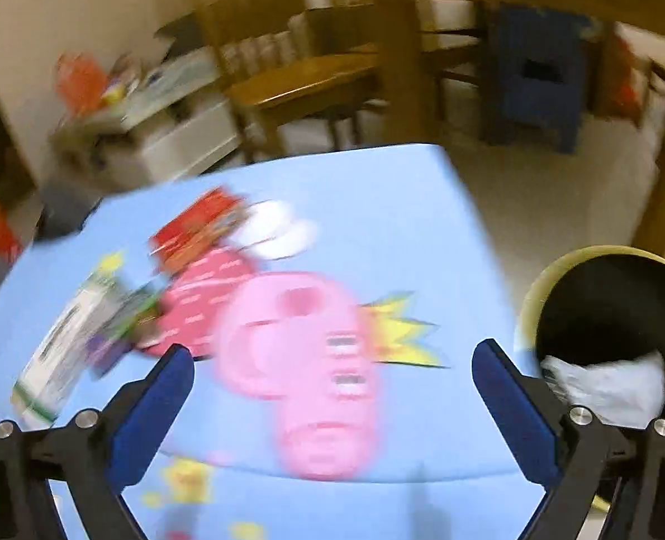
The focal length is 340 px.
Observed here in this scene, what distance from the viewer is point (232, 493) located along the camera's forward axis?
0.14 m

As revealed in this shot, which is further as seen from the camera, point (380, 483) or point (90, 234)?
point (90, 234)

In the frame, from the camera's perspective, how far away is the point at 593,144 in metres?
1.14

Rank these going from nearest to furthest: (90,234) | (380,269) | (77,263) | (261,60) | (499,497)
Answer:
(499,497)
(380,269)
(77,263)
(90,234)
(261,60)

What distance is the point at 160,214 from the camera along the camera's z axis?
36.0cm

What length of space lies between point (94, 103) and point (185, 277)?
187.2cm

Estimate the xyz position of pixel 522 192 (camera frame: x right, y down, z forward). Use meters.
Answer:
(0.634, -0.250, 1.001)

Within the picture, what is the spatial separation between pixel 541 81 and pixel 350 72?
0.79 m

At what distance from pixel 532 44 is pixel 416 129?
0.71m

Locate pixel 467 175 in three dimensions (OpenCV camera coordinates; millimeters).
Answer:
(480, -331, 1119)

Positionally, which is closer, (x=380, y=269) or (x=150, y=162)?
(x=380, y=269)

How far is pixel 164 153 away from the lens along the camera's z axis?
4.092ft

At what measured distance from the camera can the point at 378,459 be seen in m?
0.15

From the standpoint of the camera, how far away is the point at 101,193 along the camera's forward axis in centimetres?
163.7

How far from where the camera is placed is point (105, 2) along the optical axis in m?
2.06

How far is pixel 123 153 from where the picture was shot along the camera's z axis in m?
1.26

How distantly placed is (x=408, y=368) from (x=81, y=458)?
169 mm

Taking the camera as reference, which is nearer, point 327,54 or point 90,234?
point 90,234

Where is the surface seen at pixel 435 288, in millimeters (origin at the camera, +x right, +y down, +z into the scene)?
(69, 13, 223)

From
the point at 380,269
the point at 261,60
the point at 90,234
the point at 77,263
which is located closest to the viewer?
the point at 380,269

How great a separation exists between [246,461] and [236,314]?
0.11 meters

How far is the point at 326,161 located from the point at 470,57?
0.98 m

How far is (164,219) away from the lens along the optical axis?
35.0 cm
